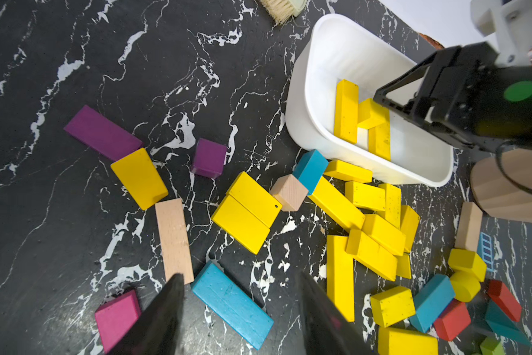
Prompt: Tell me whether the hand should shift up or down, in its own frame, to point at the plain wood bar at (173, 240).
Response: down

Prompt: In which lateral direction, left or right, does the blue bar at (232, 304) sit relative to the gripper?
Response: left

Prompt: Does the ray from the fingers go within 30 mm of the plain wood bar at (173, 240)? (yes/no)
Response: No.

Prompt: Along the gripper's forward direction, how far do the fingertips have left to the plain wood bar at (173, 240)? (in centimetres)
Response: 8.0

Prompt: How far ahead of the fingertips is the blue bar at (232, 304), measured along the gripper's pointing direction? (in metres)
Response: 0.058

